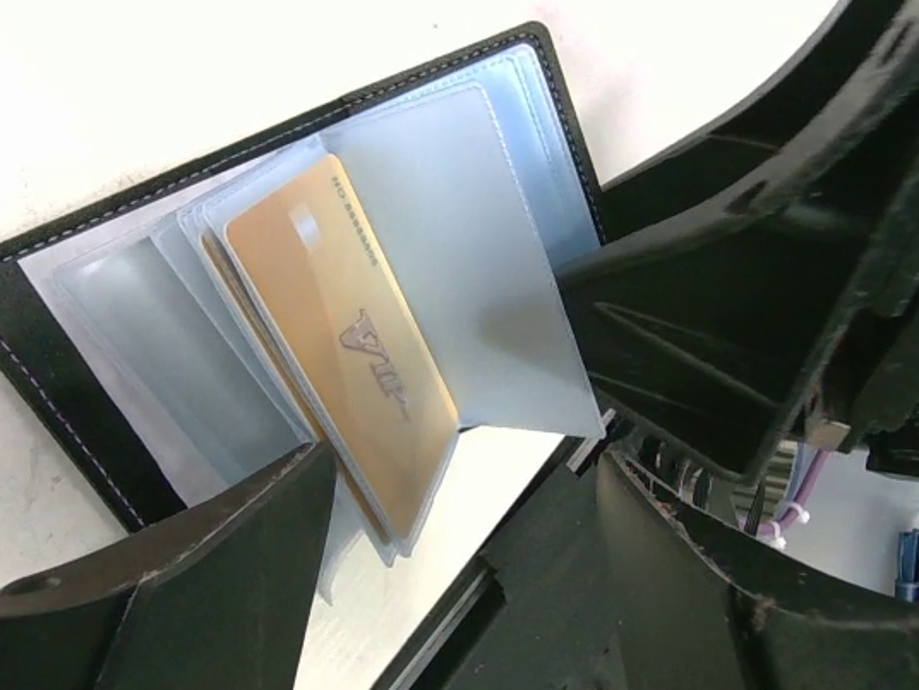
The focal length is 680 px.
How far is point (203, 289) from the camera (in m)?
0.137
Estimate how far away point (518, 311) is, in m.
0.162
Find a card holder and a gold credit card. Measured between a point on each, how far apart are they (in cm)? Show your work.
Card holder: pixel (460, 153), depth ≈ 15.0 cm
Gold credit card: pixel (304, 244), depth ≈ 14.4 cm
Gap across the image ≈ 4.0 cm
Depth gap = 15.0 − 14.4 = 0.6 cm
Total distance = √(gap across the image² + depth gap²) = √(4.0² + 0.6²) = 4.0 cm
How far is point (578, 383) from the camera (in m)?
0.166
